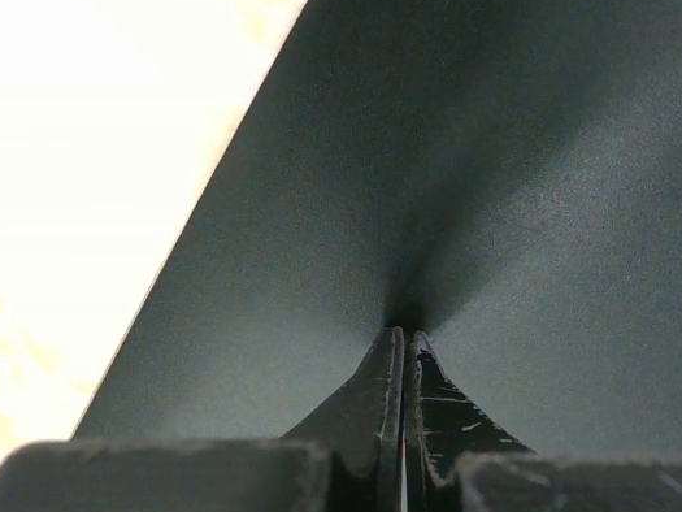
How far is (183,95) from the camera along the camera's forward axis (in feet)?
0.41

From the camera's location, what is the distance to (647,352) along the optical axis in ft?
0.49

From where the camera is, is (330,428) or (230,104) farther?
(230,104)

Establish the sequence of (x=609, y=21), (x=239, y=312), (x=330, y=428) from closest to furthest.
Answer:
(x=330, y=428), (x=609, y=21), (x=239, y=312)

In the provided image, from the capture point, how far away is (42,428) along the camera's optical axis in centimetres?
17.7

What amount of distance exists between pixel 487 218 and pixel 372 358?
0.04 metres

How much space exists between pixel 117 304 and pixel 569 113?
4.78 inches

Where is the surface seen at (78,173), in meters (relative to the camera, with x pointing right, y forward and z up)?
(-0.060, 0.136, 0.019)

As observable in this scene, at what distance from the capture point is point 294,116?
12.5 cm

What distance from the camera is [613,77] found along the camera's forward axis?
4.53 inches

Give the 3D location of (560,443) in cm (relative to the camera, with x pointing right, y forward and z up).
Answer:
(6.9, 16.7, -5.9)

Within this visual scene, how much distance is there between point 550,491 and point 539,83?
0.10 metres

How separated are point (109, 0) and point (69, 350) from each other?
9.3cm

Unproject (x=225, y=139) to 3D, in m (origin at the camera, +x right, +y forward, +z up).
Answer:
(-0.025, 0.129, 0.026)

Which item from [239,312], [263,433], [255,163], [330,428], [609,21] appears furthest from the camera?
[263,433]

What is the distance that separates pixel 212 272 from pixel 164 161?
30 millimetres

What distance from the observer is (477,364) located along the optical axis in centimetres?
15.5

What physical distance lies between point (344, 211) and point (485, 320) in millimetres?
49

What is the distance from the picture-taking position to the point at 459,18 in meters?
0.11

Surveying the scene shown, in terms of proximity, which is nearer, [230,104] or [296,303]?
[230,104]

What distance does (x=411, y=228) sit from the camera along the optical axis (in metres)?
0.14

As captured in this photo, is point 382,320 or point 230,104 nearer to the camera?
point 230,104

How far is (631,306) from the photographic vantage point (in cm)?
14.2
